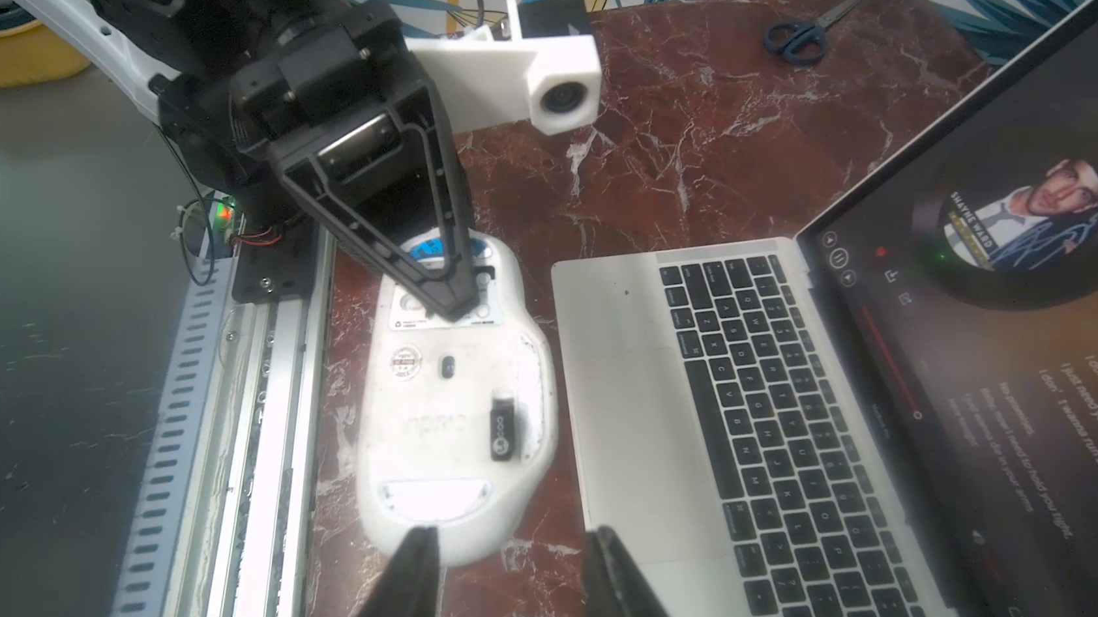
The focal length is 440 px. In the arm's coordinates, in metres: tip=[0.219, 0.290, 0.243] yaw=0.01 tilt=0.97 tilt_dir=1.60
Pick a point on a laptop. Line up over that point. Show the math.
Laptop: at (859, 399)
Spot straight below the gripper: (511, 551)
Gap right in the picture ≈ 0.252 m
Gap up in the picture ≈ 0.096 m
Picture right, in the arm's axes = (cos(yaw), sin(yaw)) = (cos(0.01), sin(0.01)) = (1.000, 0.010)
Picture up, in the arm's axes = (-sin(yaw), cos(yaw)) = (-0.010, 1.000)
Move = gap right × picture right + gap up × picture up = 0.252 × (1.000, 0.010) + 0.096 × (-0.010, 1.000) = (0.251, 0.099) m
New position = tip + move = (0.219, 0.290) + (0.251, 0.099) = (0.470, 0.389) m
Length of the move = √(0.251² + 0.099²) = 0.270 m
Already lined up (within 0.02 m)? 0.270 ≥ 0.02, so no
